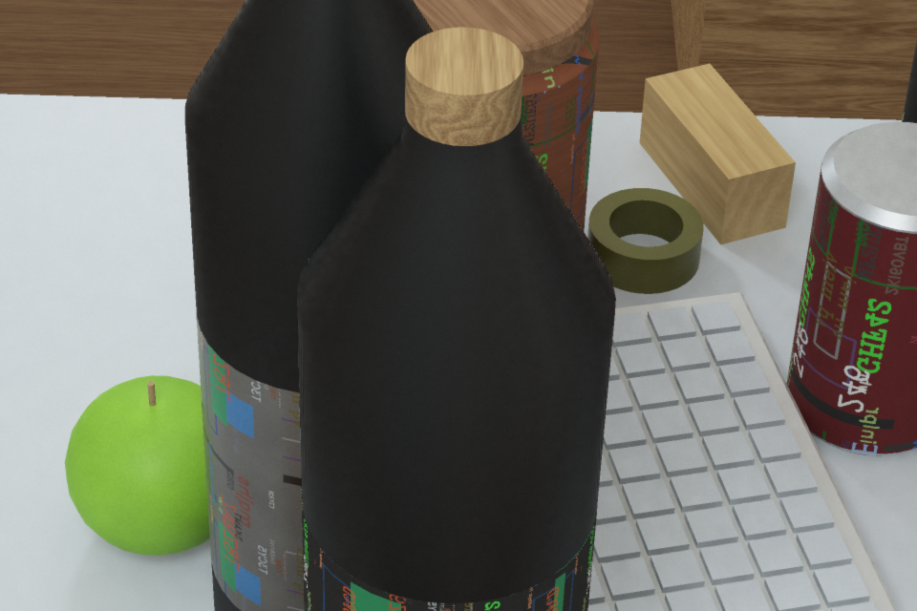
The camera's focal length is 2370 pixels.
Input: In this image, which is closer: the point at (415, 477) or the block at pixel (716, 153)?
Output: point at (415, 477)
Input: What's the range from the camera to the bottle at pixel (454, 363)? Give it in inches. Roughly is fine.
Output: 24
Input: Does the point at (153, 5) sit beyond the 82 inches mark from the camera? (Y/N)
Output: Y
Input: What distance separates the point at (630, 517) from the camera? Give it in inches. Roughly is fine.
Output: 35
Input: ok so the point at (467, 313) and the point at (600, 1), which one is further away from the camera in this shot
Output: point at (600, 1)
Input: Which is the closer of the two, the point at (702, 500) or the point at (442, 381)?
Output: point at (442, 381)
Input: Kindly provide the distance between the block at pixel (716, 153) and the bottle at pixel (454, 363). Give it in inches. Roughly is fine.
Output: 17
